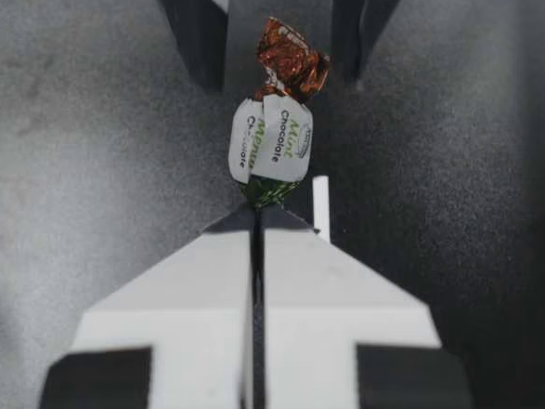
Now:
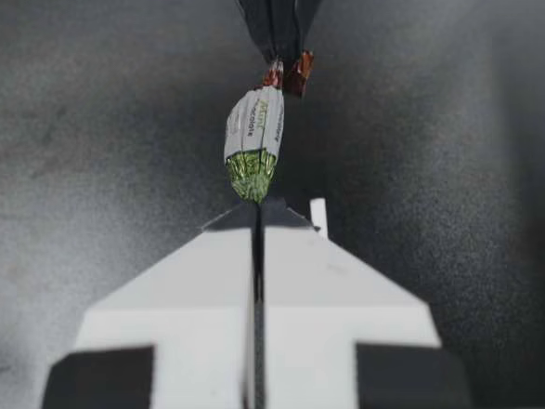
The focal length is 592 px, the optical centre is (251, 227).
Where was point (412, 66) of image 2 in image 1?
[430, 32]
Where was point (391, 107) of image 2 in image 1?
[404, 78]
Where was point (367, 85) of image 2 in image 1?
[380, 52]
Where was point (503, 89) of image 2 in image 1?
[525, 65]
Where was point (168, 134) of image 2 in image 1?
[164, 94]
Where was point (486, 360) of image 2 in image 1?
[480, 354]
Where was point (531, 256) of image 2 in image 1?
[536, 249]
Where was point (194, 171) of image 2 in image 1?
[191, 138]
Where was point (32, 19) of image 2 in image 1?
out of view
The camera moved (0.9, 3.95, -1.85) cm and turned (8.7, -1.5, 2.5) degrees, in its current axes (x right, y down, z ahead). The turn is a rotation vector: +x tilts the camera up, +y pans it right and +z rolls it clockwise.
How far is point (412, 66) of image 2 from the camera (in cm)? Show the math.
Match in image 1: (430, 32)
Lens distortion: small
Corrected for the turn = (430, 32) rotated by (-8.7, 1.5, -2.5) degrees = (433, 119)
Parallax in y = 119 − 66 = 53 px
Pixels from centre = 119 − 227 = -108 px
Depth = (focal length × move down − pixels from centre × move ahead) / parallax = (592 × 3.95 − (-108) × (-1.85)) / 53 = (2338.4 − 199.8) / 53 = 2138.6 / 53 = 40.4 cm
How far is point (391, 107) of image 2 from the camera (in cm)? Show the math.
Match in image 1: (404, 78)
Lens distortion: small
Corrected for the turn = (404, 78) rotated by (-8.7, 1.5, -2.5) degrees = (412, 163)
Parallax in y = 163 − 107 = 56 px
Pixels from centre = 163 − 227 = -64 px
Depth = (focal length × move down − pixels from centre × move ahead) / parallax = (592 × 3.95 − (-64) × (-1.85)) / 56 = (2338.4 − 118.4) / 56 = 2220 / 56 = 39.6 cm
